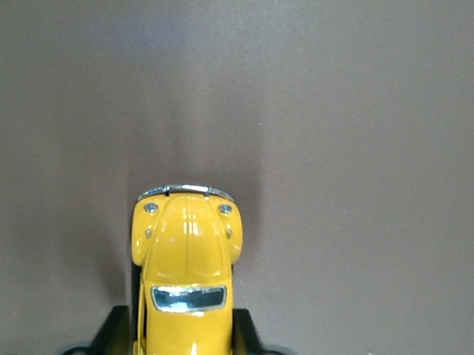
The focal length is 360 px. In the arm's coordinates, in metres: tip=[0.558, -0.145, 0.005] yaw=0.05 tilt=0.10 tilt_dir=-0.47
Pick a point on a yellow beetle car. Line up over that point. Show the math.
Yellow beetle car: at (185, 297)
Going straight down, the gripper lands at: (182, 326)
Gap right in the picture ≈ 0.001 m
Gap up in the picture ≈ 0.026 m
Picture right, in the arm's axes = (cos(yaw), sin(yaw)) = (cos(0.05), sin(0.05)) = (0.999, 0.050)
Picture up, in the arm's axes = (-sin(yaw), cos(yaw)) = (-0.050, 0.999)
Move = gap right × picture right + gap up × picture up = 0.001 × (0.999, 0.050) + 0.026 × (-0.050, 0.999) = (0.000, 0.026) m
Goal = tip + move = (0.558, -0.145) + (0.000, 0.026) = (0.558, -0.119) m
Distance to move = √(0.000² + 0.026²) = 0.026 m
Lined up already (within 0.02 m)? 0.026 ≥ 0.02, so no
